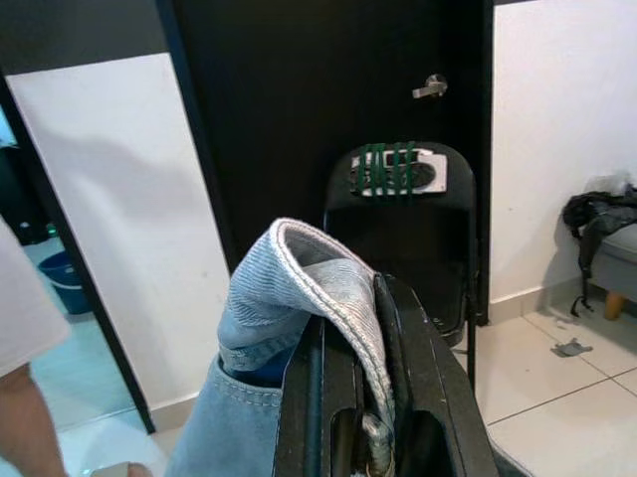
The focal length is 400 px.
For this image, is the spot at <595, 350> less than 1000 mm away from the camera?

No.

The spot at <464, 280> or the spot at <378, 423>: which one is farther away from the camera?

spot at <464, 280>

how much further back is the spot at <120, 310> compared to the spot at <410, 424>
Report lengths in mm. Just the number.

984

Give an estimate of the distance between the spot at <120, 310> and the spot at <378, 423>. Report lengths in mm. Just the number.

1130

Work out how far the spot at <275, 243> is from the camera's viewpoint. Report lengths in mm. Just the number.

80

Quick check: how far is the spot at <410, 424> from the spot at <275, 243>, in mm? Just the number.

40

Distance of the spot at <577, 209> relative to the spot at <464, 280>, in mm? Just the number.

591

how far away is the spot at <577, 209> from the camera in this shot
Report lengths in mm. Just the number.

1319

